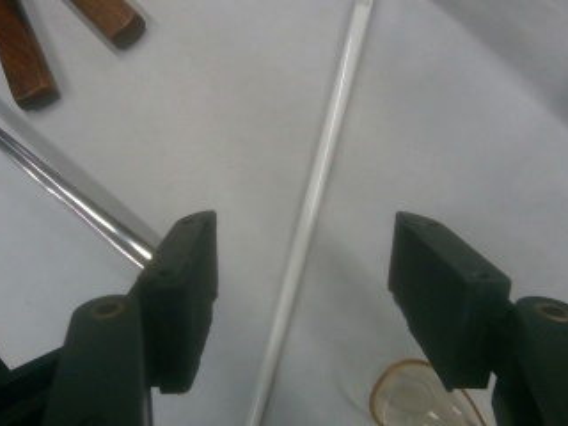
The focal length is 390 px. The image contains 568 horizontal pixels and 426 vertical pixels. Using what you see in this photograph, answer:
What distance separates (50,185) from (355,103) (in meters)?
0.13

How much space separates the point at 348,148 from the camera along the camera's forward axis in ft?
0.49

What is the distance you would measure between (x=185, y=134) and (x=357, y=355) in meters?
0.11

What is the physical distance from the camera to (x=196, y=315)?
0.246ft

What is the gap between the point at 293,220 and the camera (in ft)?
0.48

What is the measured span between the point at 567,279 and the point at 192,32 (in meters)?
0.17

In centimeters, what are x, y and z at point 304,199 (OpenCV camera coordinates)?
(0.8, -0.5, 14.8)

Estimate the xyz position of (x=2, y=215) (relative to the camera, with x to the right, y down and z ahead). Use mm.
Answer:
(-115, 1, 153)

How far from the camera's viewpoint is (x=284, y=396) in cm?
14.0

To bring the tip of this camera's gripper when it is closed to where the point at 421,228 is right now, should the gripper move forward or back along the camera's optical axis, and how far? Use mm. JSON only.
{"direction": "back", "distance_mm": 22}

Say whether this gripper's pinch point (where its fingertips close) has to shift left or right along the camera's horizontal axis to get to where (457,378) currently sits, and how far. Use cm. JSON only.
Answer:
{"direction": "right", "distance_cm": 2.8}

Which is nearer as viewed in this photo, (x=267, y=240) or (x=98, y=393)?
(x=98, y=393)

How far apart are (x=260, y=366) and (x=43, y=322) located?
87 mm

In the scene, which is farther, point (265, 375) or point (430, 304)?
point (265, 375)

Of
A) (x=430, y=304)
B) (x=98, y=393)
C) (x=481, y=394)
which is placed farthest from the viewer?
(x=481, y=394)

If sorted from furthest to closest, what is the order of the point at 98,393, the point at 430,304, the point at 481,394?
the point at 481,394 > the point at 430,304 > the point at 98,393

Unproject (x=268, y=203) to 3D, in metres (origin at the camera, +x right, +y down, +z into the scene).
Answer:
(-0.006, -0.004, 0.148)

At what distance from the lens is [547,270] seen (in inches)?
5.53

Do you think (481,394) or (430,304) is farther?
(481,394)

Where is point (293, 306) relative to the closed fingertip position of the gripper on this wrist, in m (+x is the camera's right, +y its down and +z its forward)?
(-0.001, 0.028, 0.031)

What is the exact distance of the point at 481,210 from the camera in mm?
144

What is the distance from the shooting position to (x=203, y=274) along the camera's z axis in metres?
0.09

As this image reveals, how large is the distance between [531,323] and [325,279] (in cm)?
8.5

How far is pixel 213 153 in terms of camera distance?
0.498ft

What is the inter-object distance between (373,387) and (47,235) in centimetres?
13.9

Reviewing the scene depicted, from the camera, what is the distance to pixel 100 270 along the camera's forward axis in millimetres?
148

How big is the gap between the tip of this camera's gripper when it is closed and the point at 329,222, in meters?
0.04
